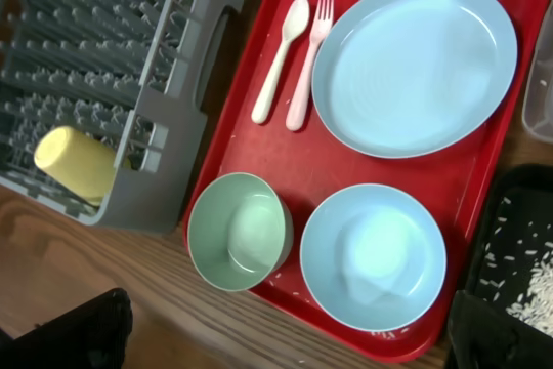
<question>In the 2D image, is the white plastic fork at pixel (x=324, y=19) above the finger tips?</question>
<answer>Yes.</answer>
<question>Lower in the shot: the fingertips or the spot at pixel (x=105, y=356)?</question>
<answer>In the shot, the spot at pixel (x=105, y=356) appears lower than the fingertips.</answer>
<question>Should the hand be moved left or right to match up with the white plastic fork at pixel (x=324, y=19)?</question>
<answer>The white plastic fork at pixel (x=324, y=19)? right.</answer>
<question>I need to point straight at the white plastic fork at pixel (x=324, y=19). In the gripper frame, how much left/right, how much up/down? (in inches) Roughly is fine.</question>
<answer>In the gripper frame, pointing the fingers straight at the white plastic fork at pixel (x=324, y=19) calls for a shift of 1 inch to the right and 3 inches up.</answer>
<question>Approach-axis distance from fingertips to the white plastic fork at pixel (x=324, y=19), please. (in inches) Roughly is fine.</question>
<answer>Approximately 14 inches.</answer>
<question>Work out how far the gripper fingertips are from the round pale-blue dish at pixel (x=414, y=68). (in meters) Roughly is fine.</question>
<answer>Around 0.31 meters to the round pale-blue dish at pixel (x=414, y=68).</answer>
